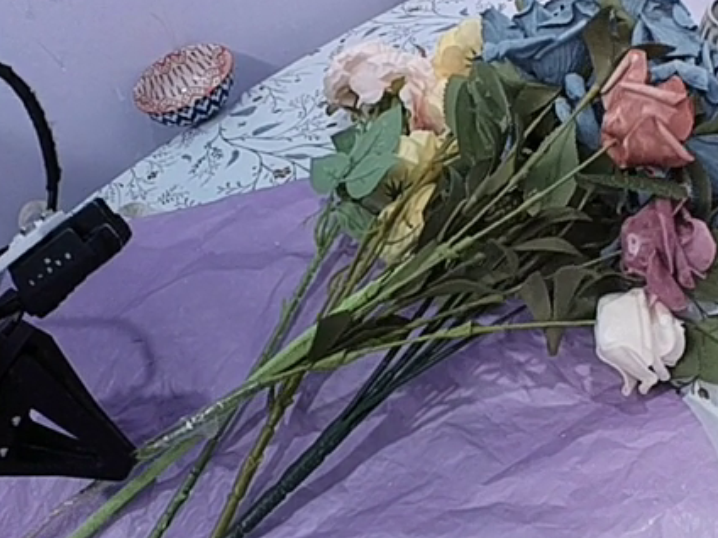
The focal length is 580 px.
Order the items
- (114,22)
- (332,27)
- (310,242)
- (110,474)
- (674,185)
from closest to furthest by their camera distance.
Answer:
(674,185), (110,474), (310,242), (114,22), (332,27)

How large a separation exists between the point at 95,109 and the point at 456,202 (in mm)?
493

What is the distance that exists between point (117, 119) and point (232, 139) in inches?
6.98

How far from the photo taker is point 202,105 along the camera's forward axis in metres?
0.561

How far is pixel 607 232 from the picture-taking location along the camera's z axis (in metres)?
0.233

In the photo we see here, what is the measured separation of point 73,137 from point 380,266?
1.452ft

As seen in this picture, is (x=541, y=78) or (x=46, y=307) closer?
(x=46, y=307)

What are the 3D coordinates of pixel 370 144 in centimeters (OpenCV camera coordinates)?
(0.7, -8.0, 36.6)

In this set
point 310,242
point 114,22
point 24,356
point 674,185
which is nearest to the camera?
point 674,185

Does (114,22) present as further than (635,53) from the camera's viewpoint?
Yes

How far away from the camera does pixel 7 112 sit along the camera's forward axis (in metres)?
0.530

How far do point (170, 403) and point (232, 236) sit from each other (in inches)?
5.53

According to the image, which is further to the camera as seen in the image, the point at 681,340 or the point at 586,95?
the point at 586,95

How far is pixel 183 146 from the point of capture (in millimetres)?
565

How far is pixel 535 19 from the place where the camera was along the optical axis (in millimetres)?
272

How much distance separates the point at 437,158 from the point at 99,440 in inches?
9.51

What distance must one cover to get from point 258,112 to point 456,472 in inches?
17.12

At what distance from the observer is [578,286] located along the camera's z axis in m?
0.229

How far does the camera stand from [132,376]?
336mm

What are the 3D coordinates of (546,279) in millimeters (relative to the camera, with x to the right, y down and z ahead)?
(77, 4, 231)

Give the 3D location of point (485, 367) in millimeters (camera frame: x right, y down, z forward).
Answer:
(62, 48, 275)

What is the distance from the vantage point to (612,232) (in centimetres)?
23.3

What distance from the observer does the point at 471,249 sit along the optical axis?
23.6 centimetres
